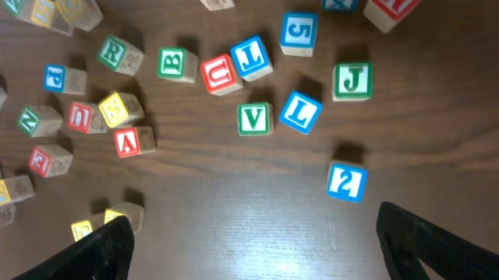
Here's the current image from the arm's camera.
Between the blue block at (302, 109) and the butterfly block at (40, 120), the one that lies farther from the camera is the butterfly block.
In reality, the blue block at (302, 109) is 3 centimetres wide.
